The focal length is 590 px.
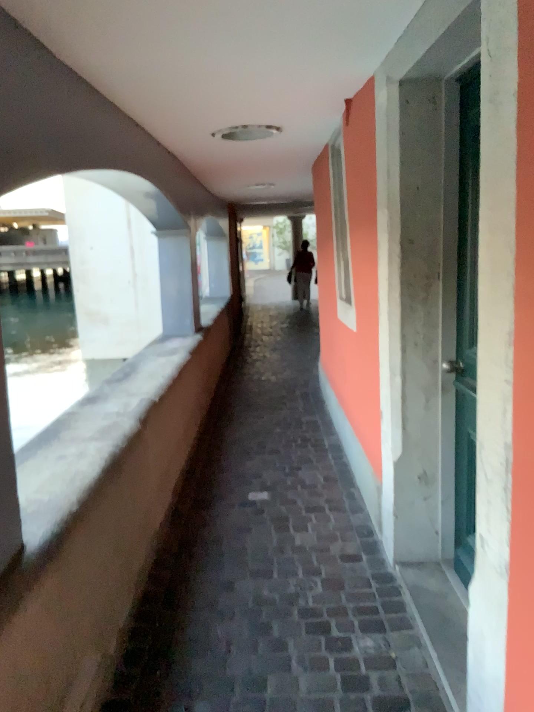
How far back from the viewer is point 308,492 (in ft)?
10.5

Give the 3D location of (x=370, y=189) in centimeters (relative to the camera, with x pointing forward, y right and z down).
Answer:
(259, 45, -69)

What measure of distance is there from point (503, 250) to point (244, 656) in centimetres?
154

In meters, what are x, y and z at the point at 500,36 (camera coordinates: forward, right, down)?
(1.15, 0.45, -0.60)

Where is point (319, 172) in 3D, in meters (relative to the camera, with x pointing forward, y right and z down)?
(4.63, 0.42, -1.37)

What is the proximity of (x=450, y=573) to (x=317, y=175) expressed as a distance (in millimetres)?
3279

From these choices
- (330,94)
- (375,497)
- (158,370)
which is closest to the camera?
(330,94)

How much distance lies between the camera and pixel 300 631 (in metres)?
2.08

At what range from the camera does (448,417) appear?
7.81ft

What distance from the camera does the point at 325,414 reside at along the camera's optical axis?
14.7 feet

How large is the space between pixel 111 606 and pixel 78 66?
1.79 m

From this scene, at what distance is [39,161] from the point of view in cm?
167

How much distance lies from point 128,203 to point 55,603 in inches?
112

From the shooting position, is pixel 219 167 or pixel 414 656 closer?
pixel 414 656

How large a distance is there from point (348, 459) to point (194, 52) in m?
2.21

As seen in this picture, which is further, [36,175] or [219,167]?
[219,167]

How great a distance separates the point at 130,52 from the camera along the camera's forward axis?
1884mm

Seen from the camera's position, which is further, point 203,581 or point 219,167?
point 219,167

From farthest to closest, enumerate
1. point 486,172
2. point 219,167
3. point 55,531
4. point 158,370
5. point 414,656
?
point 219,167 → point 158,370 → point 414,656 → point 55,531 → point 486,172

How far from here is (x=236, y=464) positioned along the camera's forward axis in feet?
11.9

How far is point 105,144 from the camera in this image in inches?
94.2

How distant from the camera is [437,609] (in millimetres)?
2131

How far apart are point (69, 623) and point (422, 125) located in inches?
77.7
